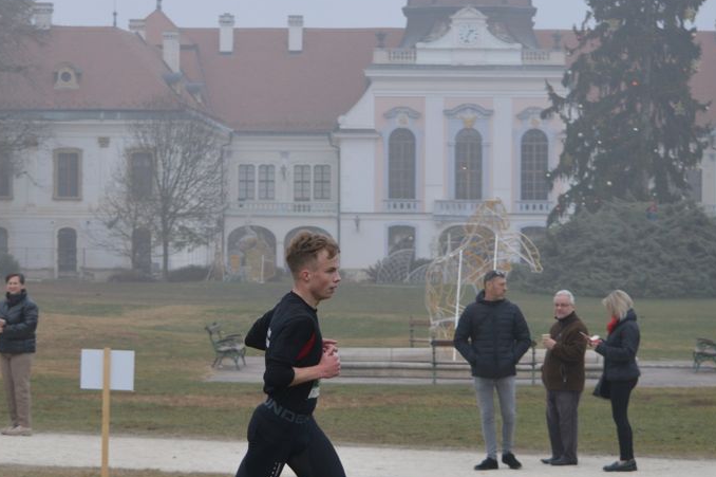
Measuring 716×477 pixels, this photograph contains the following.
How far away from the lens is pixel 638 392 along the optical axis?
25.5 metres

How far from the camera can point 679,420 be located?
833 inches

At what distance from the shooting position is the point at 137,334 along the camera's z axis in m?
36.8

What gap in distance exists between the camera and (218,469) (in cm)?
1493

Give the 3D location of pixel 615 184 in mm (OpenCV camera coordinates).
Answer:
(9552, -1995, 64630)

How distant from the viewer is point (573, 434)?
1591 cm

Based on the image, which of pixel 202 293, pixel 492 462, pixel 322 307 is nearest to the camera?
pixel 492 462

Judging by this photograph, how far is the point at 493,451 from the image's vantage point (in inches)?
605

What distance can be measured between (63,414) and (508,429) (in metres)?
7.46

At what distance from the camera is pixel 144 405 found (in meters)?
22.6

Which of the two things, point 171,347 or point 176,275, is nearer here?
point 171,347

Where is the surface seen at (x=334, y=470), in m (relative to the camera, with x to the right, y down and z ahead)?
(-0.11, 1.04, 7.71)

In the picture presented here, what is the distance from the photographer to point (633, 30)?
64.2m

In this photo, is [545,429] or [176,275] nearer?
[545,429]

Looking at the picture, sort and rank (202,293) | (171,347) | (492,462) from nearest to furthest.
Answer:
(492,462)
(171,347)
(202,293)

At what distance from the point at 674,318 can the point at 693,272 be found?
13629mm

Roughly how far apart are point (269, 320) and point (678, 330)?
35246 millimetres

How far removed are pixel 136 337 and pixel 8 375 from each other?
60.2 ft

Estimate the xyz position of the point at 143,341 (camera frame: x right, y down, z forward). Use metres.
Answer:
(-4.42, 2.10, 35.23)

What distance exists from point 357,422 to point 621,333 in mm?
6003

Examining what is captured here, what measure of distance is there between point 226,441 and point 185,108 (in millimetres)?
60800

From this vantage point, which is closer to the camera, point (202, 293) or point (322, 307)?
point (322, 307)

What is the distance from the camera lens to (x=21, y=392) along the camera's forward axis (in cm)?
1776
